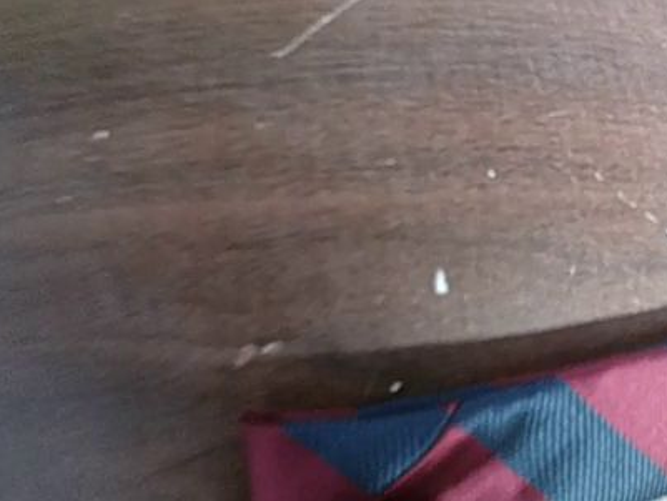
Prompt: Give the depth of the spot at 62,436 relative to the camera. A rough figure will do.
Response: 10 centimeters.

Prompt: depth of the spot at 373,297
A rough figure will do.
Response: 10 centimeters.

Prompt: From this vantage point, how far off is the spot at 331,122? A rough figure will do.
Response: 10 centimeters.

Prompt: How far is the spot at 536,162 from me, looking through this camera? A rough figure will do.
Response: 11 centimeters.

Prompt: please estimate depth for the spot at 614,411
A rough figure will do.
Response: 10 centimeters.

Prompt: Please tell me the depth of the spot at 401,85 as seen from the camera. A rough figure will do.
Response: 11 centimeters.

